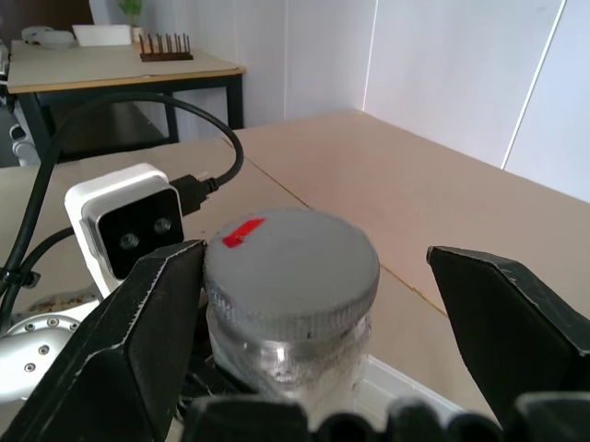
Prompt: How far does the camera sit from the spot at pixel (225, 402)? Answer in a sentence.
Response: The estimated depth of the spot at pixel (225, 402) from the camera is 0.048 metres.

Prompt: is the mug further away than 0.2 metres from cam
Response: I don't see any mug in this image.

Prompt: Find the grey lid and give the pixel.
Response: (289, 262)

